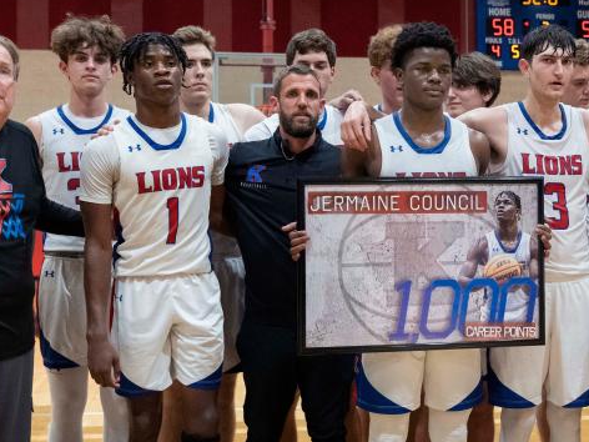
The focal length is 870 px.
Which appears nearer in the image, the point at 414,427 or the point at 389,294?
the point at 389,294

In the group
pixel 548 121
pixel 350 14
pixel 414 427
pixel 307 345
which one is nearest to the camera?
pixel 307 345

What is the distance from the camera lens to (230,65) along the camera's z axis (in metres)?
13.3

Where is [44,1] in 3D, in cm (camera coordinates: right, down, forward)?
(-426, -376, 1566)

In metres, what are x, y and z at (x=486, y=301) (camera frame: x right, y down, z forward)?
(0.70, 0.30, 3.15)

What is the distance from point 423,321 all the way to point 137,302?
115 centimetres

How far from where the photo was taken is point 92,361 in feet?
11.4

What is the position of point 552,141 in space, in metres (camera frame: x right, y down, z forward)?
(1.10, -0.34, 3.64)

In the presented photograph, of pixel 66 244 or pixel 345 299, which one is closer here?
pixel 345 299

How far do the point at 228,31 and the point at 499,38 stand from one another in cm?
489

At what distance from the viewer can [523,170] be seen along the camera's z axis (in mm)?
3629

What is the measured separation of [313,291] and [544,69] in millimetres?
1408

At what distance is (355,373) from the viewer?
3732mm

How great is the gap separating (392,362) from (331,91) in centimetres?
1321

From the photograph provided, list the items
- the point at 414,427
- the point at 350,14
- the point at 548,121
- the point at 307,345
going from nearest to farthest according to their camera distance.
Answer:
1. the point at 307,345
2. the point at 548,121
3. the point at 414,427
4. the point at 350,14

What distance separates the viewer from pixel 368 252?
3164 mm

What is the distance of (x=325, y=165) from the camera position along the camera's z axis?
3666mm

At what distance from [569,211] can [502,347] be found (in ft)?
2.21

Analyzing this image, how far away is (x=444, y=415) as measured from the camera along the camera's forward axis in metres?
3.35

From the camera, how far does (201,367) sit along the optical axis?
3534 millimetres

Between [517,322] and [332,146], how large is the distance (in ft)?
3.64

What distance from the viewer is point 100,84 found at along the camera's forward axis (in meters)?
4.13
